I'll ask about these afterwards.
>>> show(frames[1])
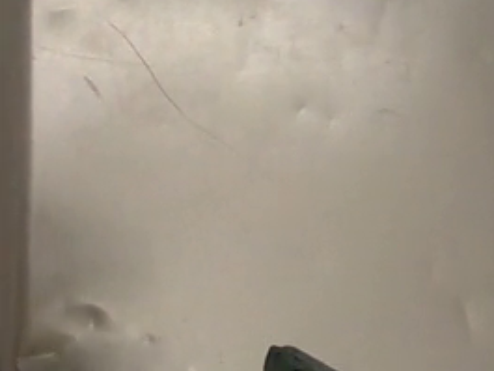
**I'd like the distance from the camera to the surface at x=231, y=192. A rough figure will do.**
Roughly 20 cm.

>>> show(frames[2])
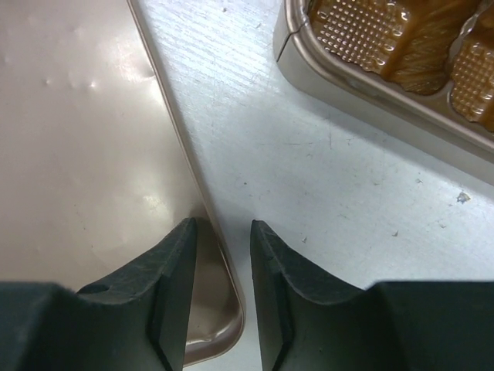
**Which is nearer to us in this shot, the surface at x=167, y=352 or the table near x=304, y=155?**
The surface at x=167, y=352.

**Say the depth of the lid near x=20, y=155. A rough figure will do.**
Roughly 14 cm.

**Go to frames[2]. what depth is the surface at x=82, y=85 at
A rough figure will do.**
Roughly 14 cm.

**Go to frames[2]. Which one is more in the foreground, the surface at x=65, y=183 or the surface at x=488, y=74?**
The surface at x=488, y=74.

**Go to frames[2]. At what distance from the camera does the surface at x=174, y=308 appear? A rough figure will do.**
Roughly 8 cm.

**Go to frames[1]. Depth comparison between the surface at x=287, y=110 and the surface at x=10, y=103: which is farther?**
The surface at x=287, y=110.

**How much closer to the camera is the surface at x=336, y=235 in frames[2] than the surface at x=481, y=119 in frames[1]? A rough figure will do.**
8 cm.

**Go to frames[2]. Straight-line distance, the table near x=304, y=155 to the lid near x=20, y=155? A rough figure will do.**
Roughly 13 cm.

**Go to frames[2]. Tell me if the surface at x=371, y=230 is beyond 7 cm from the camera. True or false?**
True.

